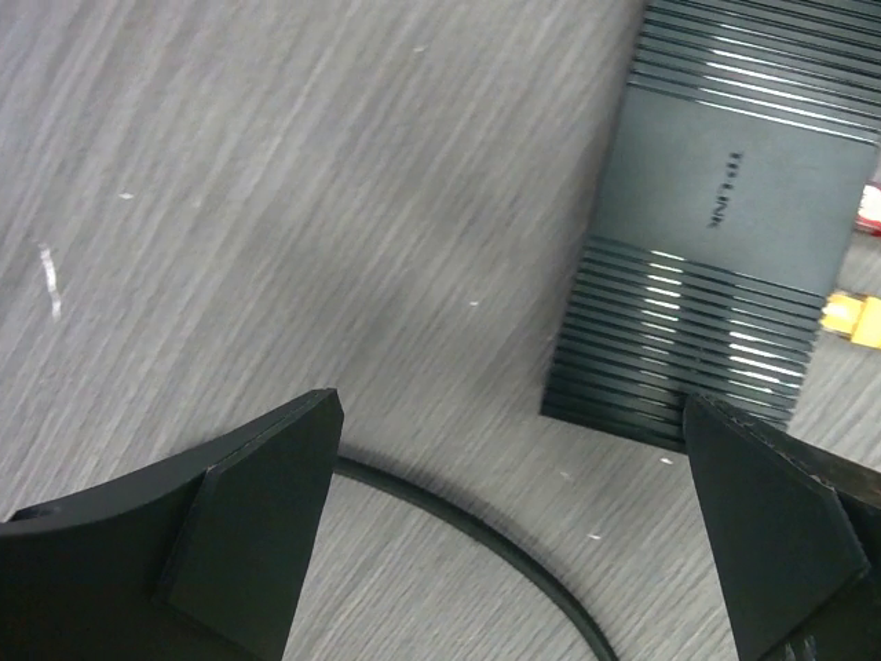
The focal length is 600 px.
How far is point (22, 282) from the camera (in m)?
0.202
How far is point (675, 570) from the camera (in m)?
0.194
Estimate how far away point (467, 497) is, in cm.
19.7
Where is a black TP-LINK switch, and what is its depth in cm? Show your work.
Location: (767, 76)
Edge pixels: (604, 171), (848, 239)
Size in the image = √((848 − 604)² + (239 − 171)²) = 253 px
Actual size ≈ 6.4 cm
Distance = focal length × actual size / size in the image = 600 × 6.4 / 253 = 15.2 cm
